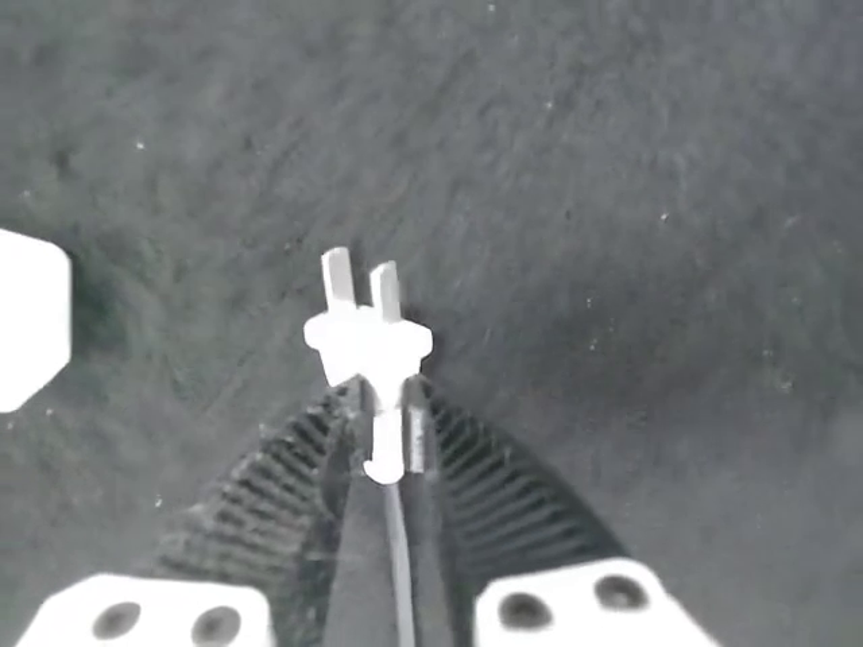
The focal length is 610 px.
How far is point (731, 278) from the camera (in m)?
0.122
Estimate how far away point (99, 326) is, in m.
0.129
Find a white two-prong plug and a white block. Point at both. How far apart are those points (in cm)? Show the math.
White two-prong plug: at (368, 336), depth ≈ 11.8 cm
White block: at (27, 316), depth ≈ 11.9 cm
Difference in the image plane ≈ 6.6 cm
Depth difference = 11.9 − 11.8 = 0.1 cm
Total distance = √(difference in the image plane² + depth difference²) = √(6.6² + 0.1²) = 6.6 cm
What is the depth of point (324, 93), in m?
0.107
